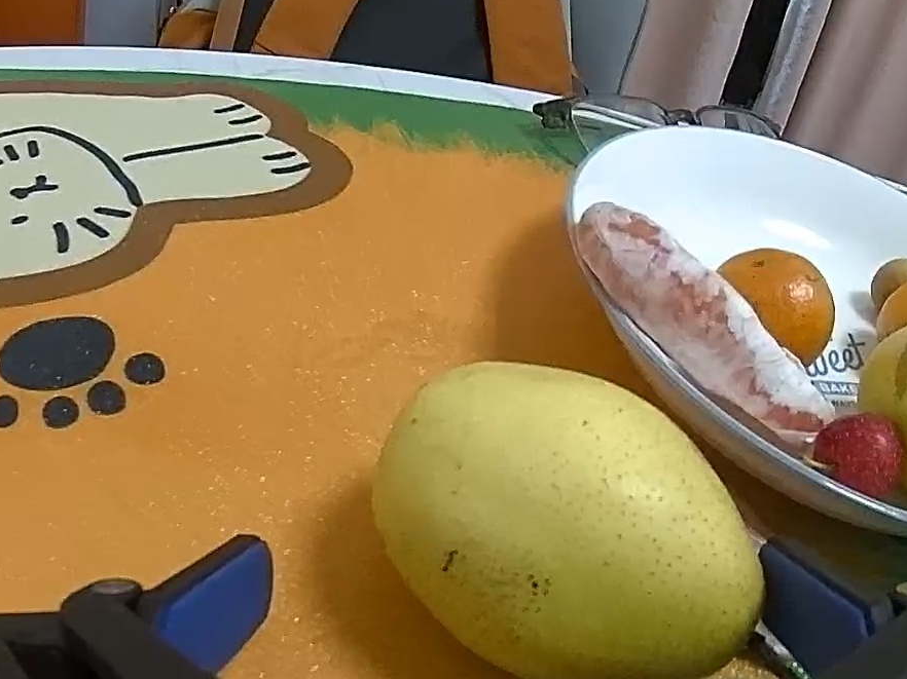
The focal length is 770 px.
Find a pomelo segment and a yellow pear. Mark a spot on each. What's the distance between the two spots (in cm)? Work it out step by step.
Pomelo segment: pixel (698, 314), depth ≈ 18.2 cm
Yellow pear: pixel (565, 540), depth ≈ 12.4 cm
Gap in the image plane ≈ 5.5 cm
Depth gap = 18.2 − 12.4 = 5.8 cm
Distance = √(gap in the image plane² + depth gap²) = √(5.5² + 5.8²) = 8.0 cm
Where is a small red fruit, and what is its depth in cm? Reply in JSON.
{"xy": [860, 455], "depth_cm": 18.6}
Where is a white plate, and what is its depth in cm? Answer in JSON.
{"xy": [729, 171], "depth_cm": 29.9}
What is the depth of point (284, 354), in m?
0.21
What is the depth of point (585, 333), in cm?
25.0
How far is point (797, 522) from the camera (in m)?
0.20
